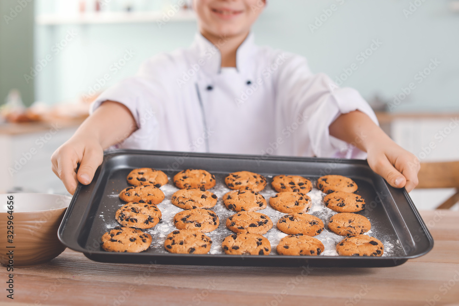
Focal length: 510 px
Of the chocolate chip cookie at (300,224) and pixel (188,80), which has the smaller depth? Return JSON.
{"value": "chocolate chip cookie at (300,224)"}
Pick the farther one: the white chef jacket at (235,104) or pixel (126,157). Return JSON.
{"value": "white chef jacket at (235,104)"}
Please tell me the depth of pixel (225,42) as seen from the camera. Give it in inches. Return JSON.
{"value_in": 35.6}
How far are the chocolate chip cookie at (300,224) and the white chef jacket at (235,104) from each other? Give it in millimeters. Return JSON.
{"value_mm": 376}
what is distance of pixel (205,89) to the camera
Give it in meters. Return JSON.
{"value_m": 0.915}
